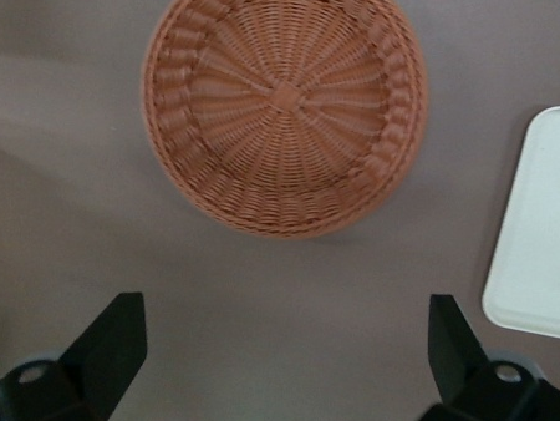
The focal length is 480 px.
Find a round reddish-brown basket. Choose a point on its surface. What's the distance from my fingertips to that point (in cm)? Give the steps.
Where the fingertips would meet: pixel (291, 299), depth ~ 16.3 cm
Round reddish-brown basket: pixel (286, 97), depth ~ 52.8 cm
Ahead = object depth - fingertip depth = 52.8 - 16.3 = 36.5 cm
Right of the fingertips ~ -3.2 cm
Down from the fingertips ~ -10.4 cm
Total distance = sqrt(ahead**2 + right**2 + down**2) = sqrt(36.5**2 + (-3.2)**2 + (-10.4)**2) = 38.1 cm
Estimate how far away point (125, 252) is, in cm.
58.5
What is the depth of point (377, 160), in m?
0.52
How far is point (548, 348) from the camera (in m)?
0.58
